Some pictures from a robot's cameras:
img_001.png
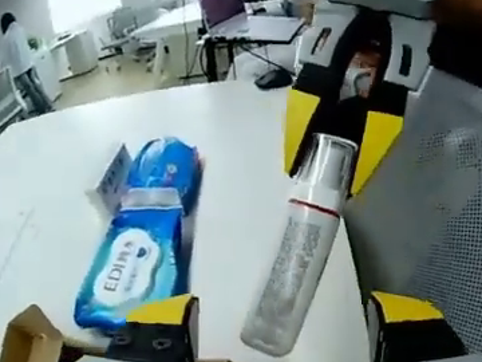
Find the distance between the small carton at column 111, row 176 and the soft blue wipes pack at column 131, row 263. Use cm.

16.4 cm

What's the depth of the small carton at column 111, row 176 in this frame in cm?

41.3 cm

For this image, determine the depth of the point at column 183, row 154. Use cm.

42.6 cm

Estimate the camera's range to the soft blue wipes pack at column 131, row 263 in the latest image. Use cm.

30.7 cm

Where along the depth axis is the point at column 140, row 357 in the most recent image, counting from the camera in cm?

6.9 cm

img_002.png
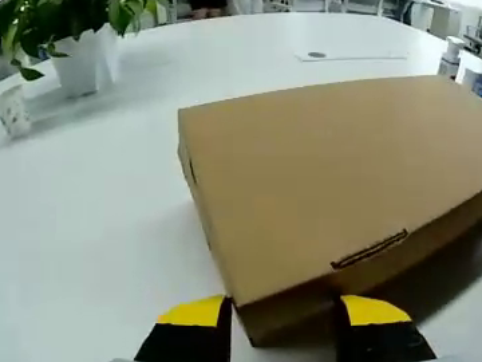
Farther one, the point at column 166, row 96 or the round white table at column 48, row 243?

The point at column 166, row 96

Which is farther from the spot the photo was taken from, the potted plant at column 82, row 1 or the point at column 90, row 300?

The potted plant at column 82, row 1

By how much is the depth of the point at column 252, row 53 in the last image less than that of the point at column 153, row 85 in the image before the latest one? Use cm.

245.5 cm

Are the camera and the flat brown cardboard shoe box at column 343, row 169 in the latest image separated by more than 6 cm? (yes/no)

Yes

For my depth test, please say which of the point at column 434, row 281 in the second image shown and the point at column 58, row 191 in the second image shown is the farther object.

The point at column 58, row 191 in the second image shown

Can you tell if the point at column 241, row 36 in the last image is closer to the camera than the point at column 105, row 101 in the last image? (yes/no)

No

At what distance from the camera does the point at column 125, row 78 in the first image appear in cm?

344.9 cm

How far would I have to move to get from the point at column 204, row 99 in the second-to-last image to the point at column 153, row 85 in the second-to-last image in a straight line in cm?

269.6 cm

